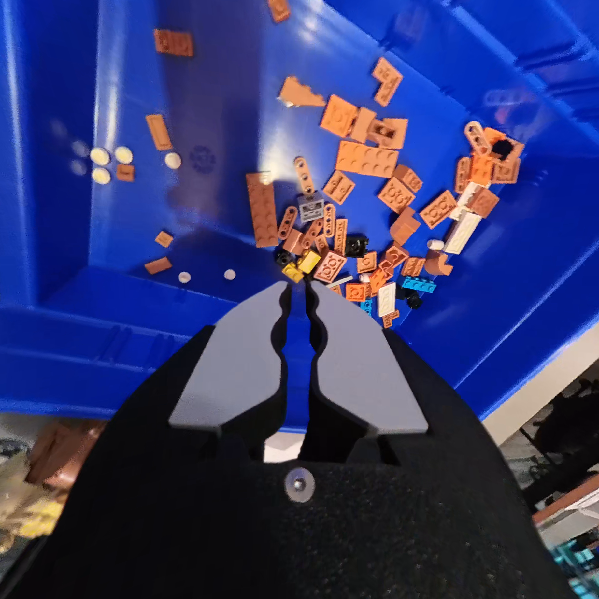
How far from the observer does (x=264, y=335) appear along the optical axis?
0.301 ft

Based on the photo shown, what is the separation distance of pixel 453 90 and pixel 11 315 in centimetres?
26.5

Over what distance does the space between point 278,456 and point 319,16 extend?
37.0 cm

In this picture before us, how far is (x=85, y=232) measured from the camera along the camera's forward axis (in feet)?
0.521

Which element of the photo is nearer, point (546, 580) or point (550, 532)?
point (546, 580)

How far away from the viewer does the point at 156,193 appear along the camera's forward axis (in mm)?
159

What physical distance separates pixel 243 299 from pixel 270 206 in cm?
7.6

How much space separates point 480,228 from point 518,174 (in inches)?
1.61

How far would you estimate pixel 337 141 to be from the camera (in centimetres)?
16.2

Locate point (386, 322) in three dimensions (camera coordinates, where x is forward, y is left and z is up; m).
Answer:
(0.250, -0.083, -0.023)

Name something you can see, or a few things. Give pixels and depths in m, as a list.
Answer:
- yellow brick [303,264]: 0.192 m

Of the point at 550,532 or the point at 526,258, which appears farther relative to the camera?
the point at 550,532

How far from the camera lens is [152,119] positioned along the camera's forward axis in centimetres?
13.9

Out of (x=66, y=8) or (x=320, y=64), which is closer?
(x=66, y=8)

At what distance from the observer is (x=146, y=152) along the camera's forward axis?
0.486 feet

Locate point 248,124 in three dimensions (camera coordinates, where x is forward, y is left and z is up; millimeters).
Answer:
(150, 29, 99)

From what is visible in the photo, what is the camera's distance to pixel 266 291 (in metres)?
0.117

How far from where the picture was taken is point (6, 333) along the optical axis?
0.122 m
